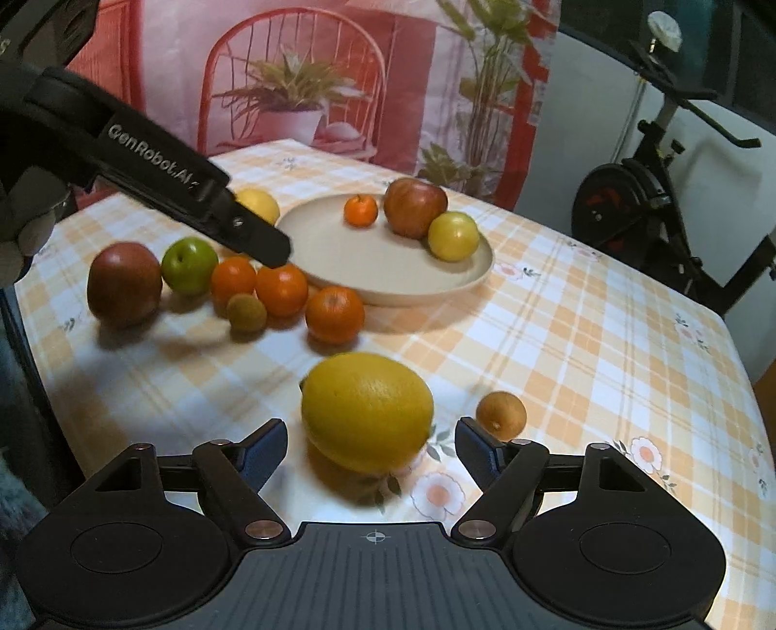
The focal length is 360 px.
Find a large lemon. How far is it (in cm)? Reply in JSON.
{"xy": [367, 410], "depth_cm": 12.7}
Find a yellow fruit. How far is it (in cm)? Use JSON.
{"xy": [246, 313], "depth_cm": 22.6}
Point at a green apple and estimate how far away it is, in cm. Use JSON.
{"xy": [189, 261], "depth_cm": 23.5}
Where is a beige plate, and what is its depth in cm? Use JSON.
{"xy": [392, 270], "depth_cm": 30.8}
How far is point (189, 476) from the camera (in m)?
0.077
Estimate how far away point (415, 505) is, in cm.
16.2
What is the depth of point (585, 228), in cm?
124.0
